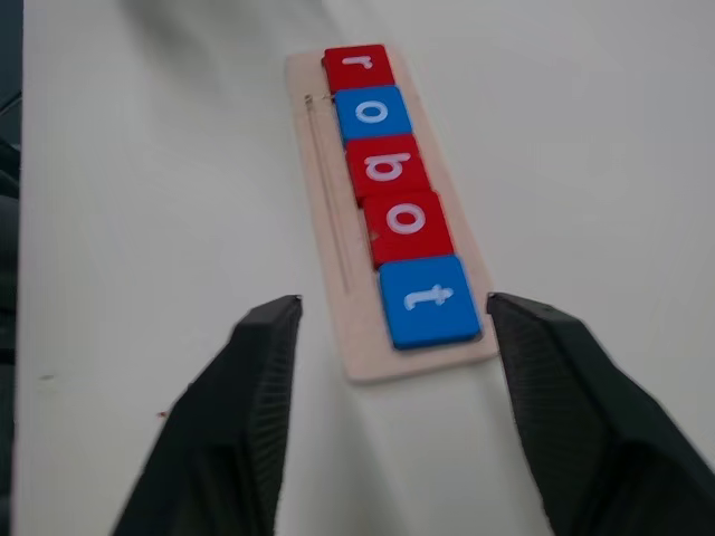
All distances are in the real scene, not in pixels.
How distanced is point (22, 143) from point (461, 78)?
217 millimetres

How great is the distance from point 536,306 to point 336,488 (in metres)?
0.09

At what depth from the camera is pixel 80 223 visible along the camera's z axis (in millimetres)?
187

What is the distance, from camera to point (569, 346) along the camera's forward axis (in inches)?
2.84

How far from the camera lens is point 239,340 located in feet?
0.24

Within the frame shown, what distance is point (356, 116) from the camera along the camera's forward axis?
7.70 inches

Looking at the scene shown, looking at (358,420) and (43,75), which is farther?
(43,75)

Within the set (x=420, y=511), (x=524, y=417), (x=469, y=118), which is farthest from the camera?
(x=469, y=118)

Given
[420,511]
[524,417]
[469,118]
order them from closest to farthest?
[524,417] → [420,511] → [469,118]

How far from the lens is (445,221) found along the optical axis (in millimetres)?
168

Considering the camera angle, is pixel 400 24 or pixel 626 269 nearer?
pixel 626 269

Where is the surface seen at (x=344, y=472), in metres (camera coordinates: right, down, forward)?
(-0.002, 0.065, 0.138)

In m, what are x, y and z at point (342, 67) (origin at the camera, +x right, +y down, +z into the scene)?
(-0.004, -0.097, 0.212)

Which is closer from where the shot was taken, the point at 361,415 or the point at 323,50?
the point at 361,415

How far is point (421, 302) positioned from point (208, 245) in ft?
0.29

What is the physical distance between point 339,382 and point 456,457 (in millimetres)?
45

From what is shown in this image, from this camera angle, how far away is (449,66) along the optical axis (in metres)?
0.23

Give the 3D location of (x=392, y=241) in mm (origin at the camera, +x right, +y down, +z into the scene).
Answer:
(15, -10, 162)

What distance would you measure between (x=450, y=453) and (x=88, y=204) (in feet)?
0.58

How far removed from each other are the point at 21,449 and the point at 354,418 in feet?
0.37

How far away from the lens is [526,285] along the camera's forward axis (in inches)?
6.52

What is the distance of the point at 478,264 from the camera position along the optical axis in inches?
6.62

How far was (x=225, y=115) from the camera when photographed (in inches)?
8.41
